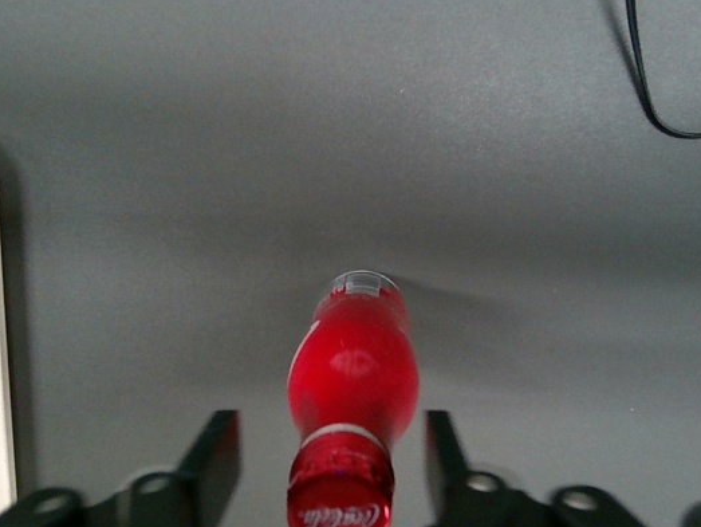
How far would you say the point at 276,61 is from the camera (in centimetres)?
28.3

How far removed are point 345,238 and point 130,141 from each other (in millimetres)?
134

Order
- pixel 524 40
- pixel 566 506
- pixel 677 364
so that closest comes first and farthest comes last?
1. pixel 566 506
2. pixel 524 40
3. pixel 677 364

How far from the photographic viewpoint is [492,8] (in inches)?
10.74

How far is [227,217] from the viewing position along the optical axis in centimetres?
29.9

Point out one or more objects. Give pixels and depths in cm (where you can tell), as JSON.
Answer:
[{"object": "black cable", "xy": [640, 62]}, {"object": "bottle", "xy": [351, 385], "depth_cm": 16.1}]

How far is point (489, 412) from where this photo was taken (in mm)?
313

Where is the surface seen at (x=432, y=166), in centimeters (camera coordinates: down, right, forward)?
(-5.4, 4.6, 28.9)

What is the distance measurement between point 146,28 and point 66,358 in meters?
0.202

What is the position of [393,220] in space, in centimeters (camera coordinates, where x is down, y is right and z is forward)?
(-2.5, 2.5, 29.5)

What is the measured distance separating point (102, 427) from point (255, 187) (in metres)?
0.181

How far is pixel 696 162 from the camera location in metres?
0.282

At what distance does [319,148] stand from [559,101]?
135mm

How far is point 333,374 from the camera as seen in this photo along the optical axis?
0.541ft

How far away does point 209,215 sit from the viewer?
0.299 metres

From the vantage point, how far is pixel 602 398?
12.16 inches

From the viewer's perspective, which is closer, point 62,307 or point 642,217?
point 642,217

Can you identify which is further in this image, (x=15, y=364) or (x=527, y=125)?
(x=15, y=364)
